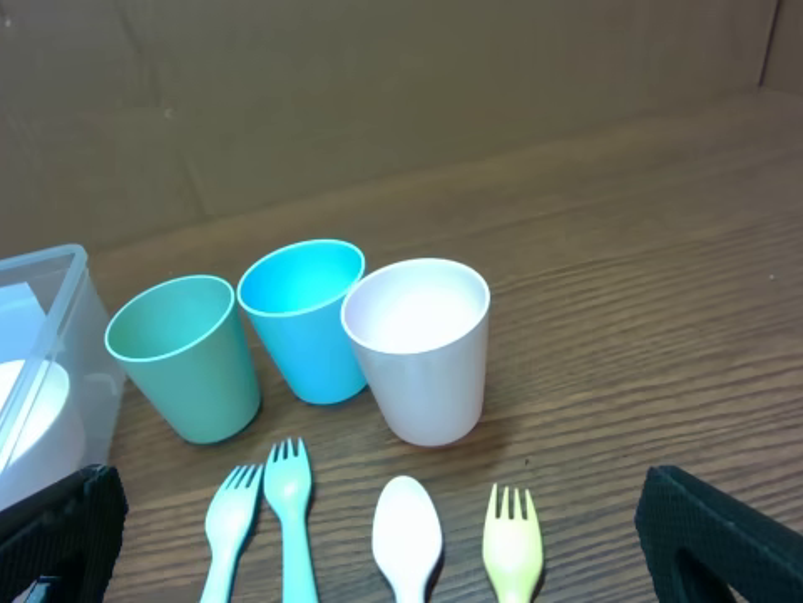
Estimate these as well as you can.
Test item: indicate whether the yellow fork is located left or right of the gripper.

right

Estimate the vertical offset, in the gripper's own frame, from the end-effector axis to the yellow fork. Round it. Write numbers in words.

thirteen centimetres down

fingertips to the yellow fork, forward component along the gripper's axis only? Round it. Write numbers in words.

nine centimetres

